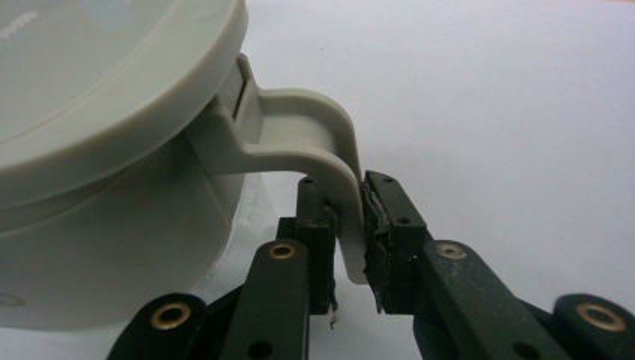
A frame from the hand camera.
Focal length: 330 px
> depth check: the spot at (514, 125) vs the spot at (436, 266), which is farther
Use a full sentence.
Between the spot at (514, 125) and the spot at (436, 266), the one lying at greater depth is the spot at (514, 125).
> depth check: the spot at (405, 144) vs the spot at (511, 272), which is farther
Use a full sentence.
Between the spot at (405, 144) and the spot at (511, 272), the one lying at greater depth is the spot at (405, 144).
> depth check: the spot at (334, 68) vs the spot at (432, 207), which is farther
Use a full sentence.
Between the spot at (334, 68) and the spot at (432, 207), the one lying at greater depth is the spot at (334, 68).
